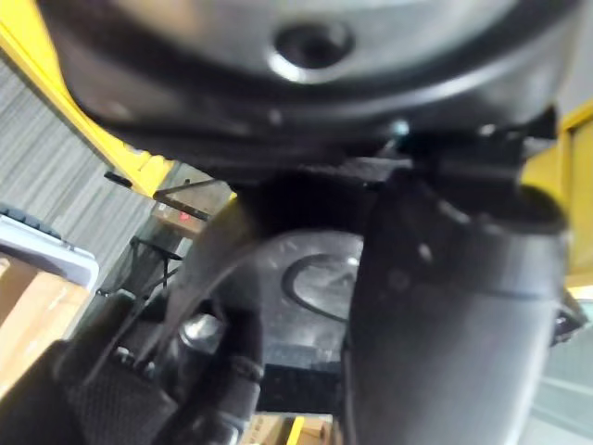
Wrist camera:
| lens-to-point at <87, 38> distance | 39 mm |
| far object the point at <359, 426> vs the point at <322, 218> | the point at <322, 218> |
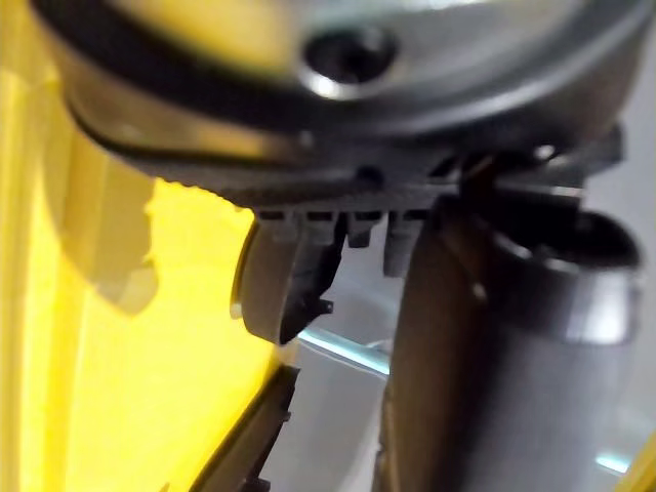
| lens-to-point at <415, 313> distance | 61 mm |
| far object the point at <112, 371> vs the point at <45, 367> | the point at <112, 371> |
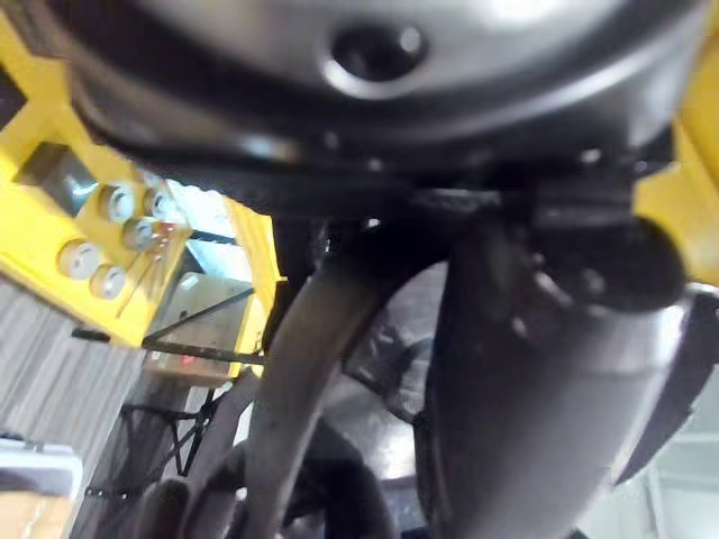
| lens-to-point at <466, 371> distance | 58 mm |
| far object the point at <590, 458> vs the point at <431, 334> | the point at <431, 334> |
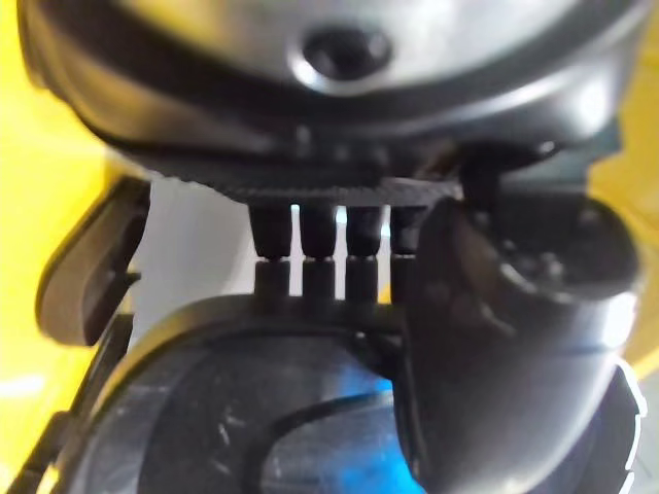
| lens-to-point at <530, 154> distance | 49 mm |
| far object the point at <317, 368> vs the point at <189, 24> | the point at <317, 368> |
